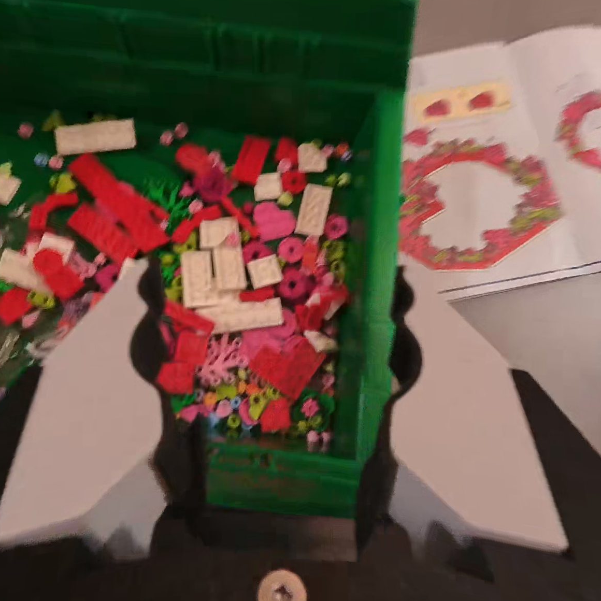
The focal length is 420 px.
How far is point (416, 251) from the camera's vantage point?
264 millimetres

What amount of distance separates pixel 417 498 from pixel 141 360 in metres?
0.06

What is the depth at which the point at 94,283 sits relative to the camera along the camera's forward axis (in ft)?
0.78

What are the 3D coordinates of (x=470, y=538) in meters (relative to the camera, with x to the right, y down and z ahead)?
(0.024, 0.035, 0.062)

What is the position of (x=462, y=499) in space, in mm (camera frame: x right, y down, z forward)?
(25, 31, 65)

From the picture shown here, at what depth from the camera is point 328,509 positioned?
0.14m

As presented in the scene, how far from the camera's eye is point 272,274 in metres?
0.24

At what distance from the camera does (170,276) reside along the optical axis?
24.1 cm

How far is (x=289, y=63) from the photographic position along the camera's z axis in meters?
0.22

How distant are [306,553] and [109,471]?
0.18 m

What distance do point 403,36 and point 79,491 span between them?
0.22m

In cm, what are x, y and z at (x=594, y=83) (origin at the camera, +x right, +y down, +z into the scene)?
(19.9, -14.8, 30.2)

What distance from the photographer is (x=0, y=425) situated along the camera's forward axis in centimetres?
7.2

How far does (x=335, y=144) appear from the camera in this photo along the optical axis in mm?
273

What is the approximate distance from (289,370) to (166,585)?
182mm

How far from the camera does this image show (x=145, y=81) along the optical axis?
233 mm
